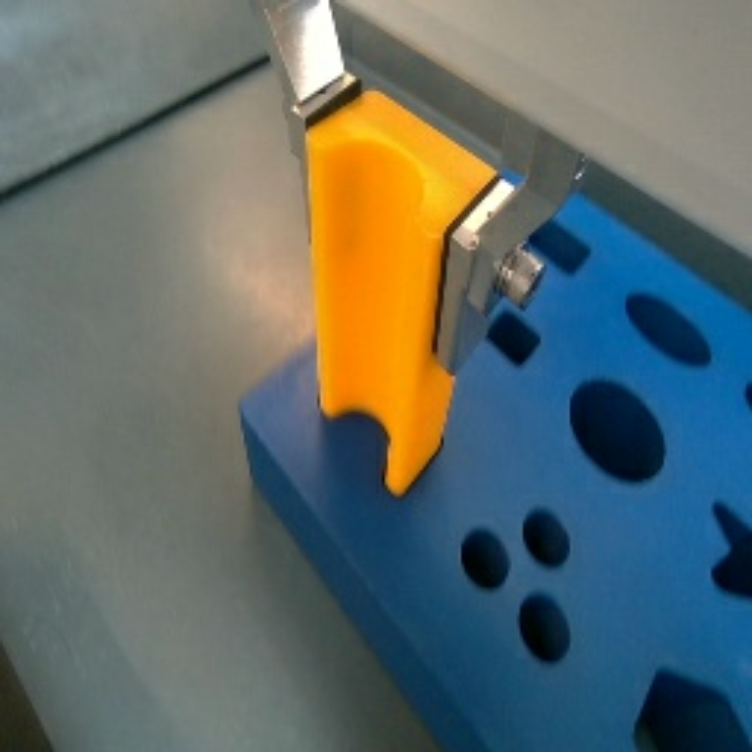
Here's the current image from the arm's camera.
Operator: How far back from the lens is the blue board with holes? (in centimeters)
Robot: 17.4cm
